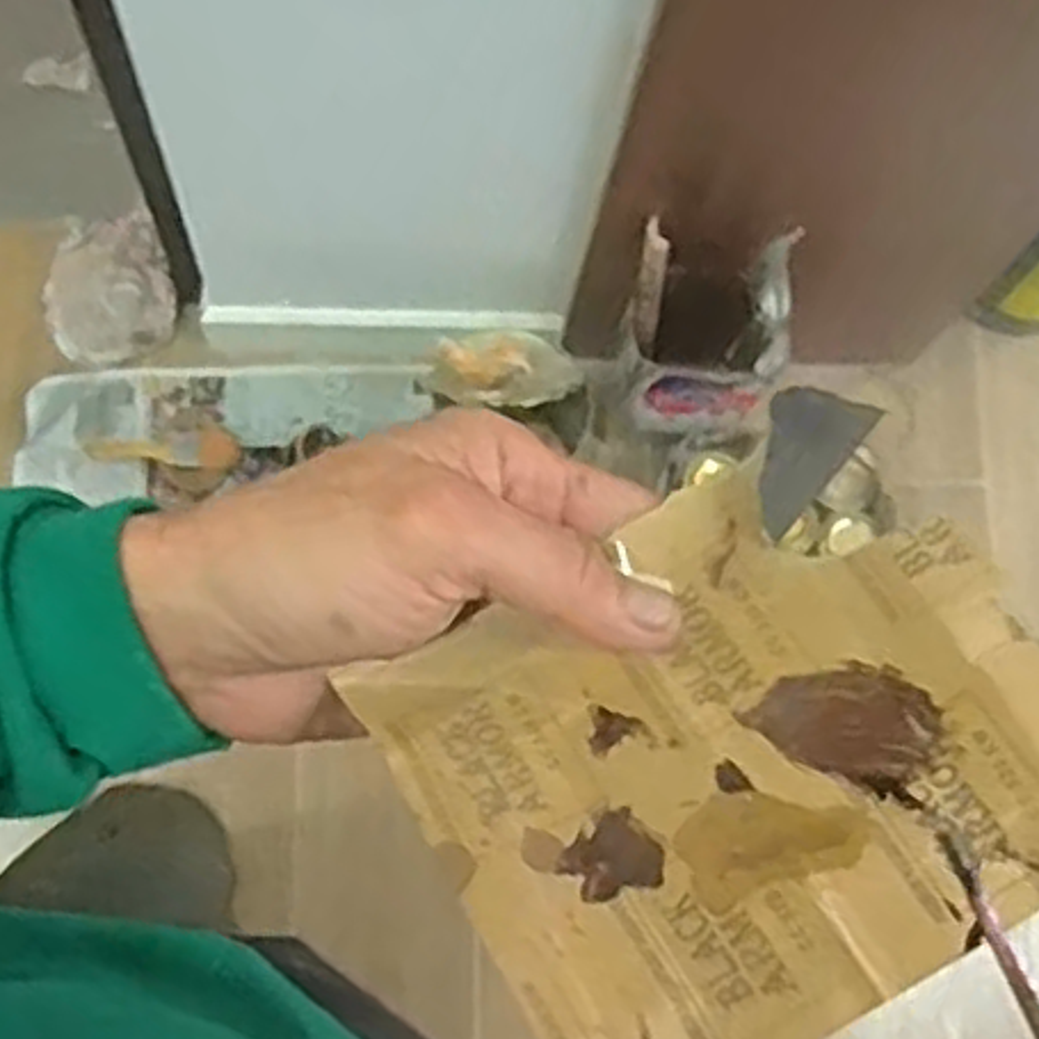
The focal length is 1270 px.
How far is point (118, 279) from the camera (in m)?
1.506
